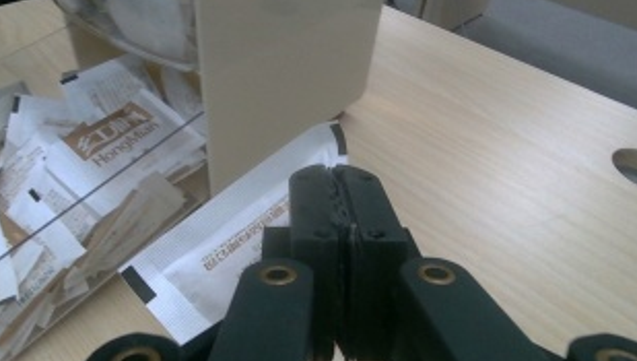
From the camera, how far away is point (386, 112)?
36.5cm

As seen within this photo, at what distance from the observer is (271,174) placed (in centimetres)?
13.8

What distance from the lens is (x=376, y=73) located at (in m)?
0.406

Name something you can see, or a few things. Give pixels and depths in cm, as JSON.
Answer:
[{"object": "cream box", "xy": [289, 38], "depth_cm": 22.8}, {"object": "white sachet", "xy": [233, 234], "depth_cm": 12.2}]

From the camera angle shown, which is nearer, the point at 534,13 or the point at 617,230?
the point at 617,230

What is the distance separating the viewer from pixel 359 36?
286 mm

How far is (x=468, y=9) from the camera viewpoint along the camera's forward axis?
1.900m

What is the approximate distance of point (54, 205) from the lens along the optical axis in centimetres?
19.9

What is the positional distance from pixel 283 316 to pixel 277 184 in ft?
0.251

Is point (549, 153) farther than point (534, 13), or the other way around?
point (534, 13)

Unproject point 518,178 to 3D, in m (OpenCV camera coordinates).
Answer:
(0.140, -0.002, 0.326)

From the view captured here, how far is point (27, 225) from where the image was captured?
0.190 meters

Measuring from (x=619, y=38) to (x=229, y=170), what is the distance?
211.8cm

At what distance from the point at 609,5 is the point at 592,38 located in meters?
0.730

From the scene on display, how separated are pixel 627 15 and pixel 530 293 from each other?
4.240 feet

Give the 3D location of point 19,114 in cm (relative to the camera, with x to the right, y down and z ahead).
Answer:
(-16.4, -3.6, 23.3)

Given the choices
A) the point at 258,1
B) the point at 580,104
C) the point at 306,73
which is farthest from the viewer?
the point at 580,104

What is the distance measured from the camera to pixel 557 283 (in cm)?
26.4
